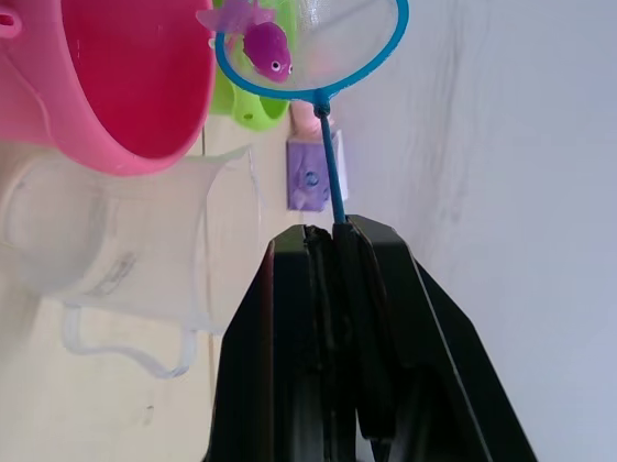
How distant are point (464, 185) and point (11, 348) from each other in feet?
2.411

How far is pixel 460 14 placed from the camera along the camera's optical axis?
0.701m

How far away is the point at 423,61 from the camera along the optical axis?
737 mm

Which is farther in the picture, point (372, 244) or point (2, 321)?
point (2, 321)

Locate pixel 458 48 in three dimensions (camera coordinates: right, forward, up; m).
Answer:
(0.252, 0.720, 0.306)

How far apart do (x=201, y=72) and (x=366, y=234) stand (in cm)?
15.2

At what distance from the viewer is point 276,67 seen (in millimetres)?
171

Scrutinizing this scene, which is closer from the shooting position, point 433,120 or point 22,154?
point 22,154

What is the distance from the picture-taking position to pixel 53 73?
0.124 metres

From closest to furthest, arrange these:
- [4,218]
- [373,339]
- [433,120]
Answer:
[373,339] → [4,218] → [433,120]

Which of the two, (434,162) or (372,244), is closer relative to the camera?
(372,244)

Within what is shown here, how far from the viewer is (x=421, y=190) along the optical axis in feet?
2.660

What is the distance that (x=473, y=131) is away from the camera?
0.759 m

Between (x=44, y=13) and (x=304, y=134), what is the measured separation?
61.5cm

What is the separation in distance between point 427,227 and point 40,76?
2.521 ft

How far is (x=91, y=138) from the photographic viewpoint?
138 millimetres

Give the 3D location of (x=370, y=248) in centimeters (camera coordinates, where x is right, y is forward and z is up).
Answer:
(1.0, 7.2, -0.3)

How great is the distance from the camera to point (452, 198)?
803 millimetres

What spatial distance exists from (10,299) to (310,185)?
0.549m

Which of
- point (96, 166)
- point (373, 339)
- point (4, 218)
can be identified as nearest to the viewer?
point (373, 339)

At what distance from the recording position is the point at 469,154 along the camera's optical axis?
773 mm

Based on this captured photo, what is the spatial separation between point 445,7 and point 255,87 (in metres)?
0.661

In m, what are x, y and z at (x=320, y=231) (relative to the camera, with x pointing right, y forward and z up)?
(0.002, 0.084, 0.000)
